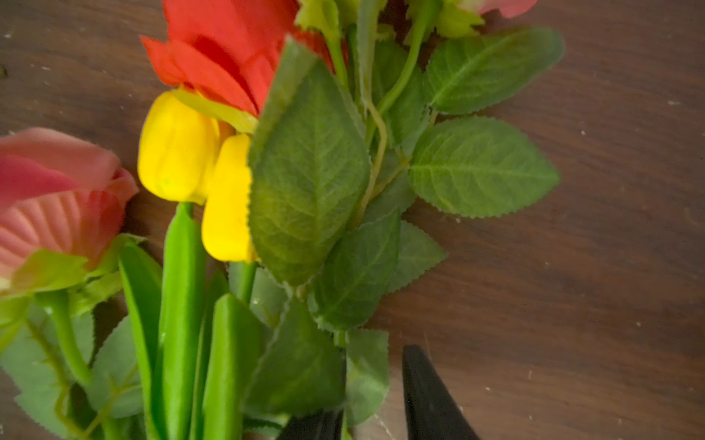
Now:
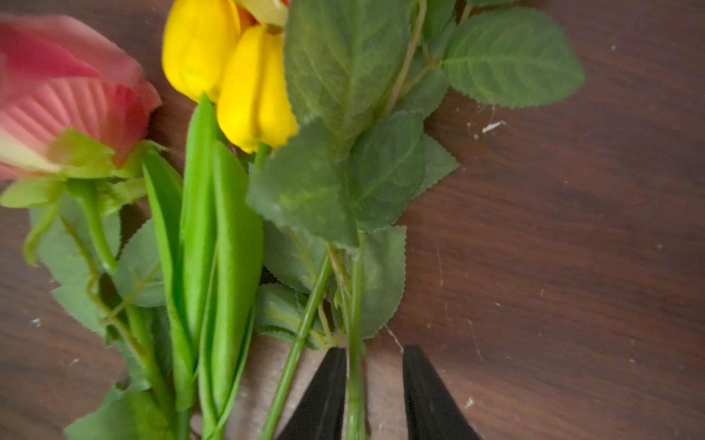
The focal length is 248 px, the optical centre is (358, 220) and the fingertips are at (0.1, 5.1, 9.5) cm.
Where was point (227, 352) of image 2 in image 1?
out of view
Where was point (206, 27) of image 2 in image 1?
[183, 137]
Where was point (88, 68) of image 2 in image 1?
[59, 176]
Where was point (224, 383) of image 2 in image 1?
out of view
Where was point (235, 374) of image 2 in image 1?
out of view
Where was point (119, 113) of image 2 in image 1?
[93, 216]
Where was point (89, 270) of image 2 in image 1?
[58, 379]
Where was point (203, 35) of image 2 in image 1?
[181, 146]
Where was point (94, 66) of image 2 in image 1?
[66, 172]
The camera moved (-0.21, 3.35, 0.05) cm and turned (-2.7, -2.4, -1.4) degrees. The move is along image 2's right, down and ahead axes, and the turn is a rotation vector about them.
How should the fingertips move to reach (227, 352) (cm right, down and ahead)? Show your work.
Same point in image 1: out of view, so can't triangulate
Depth by eye ≈ 9.7 cm
Right of the camera ≈ -5.2 cm
Down from the camera ≈ 4.9 cm
From the fingertips = (right, down, depth) - fingertips = (-5.2, 4.9, 9.7) - (0.1, 5.1, 9.5) = (-5.3, -0.2, 0.2) cm
If I closed now, would that point be between the fingertips? no
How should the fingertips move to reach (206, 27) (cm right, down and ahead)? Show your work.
Same point in image 1: (183, 137)
Lens distortion: small
Corrected for the turn = (183, 137) rotated by (2.7, 2.4, 1.4) degrees = (197, 122)
Parallax in y = 122 - 27 = 95 px
Pixels from centre = 122 - 220 = -98 px
Depth = (focal length · move down - pixels from centre · move ahead) / parallax = (248 · 3.35 - (-98) · 0.05) / 95 = (830.8 - (-4.9)) / 95 = 835.7 / 95 = 8.8 cm
Right of the camera ≈ -5.5 cm
Down from the camera ≈ -6.4 cm
From the fingertips = (right, down, depth) - fingertips = (-5.5, -6.4, 8.8) - (0.1, 5.1, 9.5) = (-5.6, -11.5, -0.7) cm
If I closed now, would that point be between the fingertips? no
